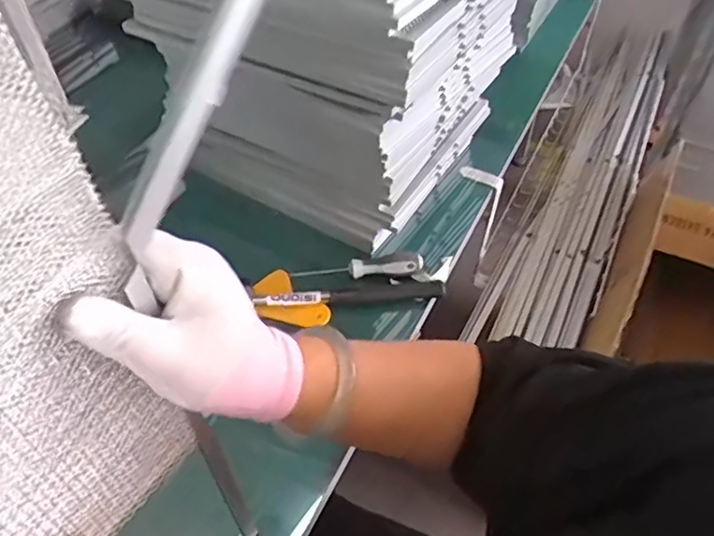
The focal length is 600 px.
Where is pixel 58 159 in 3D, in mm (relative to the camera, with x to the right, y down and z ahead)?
(-118, -43, 236)

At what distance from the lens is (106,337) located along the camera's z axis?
0.266 meters

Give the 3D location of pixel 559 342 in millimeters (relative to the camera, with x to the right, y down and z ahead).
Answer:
(383, 141, 1130)

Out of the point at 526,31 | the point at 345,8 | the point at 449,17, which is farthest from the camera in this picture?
the point at 526,31

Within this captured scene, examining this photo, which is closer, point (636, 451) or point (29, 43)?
point (636, 451)

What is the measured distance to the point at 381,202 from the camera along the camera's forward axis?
68.3 centimetres

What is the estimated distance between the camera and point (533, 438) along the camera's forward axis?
0.340 meters

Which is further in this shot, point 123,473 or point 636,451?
point 123,473

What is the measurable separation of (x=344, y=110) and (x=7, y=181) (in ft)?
1.310

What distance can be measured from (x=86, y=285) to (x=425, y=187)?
562 mm

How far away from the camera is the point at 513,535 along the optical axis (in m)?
0.331

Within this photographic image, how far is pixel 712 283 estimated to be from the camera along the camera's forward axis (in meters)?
0.984

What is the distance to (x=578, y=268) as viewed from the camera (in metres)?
1.007

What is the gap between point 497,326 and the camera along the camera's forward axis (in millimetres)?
1163

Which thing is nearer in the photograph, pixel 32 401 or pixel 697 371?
pixel 32 401

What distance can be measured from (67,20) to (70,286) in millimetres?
1073

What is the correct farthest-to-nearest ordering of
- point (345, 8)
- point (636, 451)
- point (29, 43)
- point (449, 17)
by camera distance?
point (449, 17), point (345, 8), point (29, 43), point (636, 451)

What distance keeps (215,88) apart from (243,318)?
0.399ft

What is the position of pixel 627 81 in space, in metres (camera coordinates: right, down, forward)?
(0.607, -0.419, 1.338)

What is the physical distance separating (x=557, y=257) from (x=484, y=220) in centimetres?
20.6

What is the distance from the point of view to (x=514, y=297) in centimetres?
112.4

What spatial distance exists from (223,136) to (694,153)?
1138mm

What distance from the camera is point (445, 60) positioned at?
0.618 m
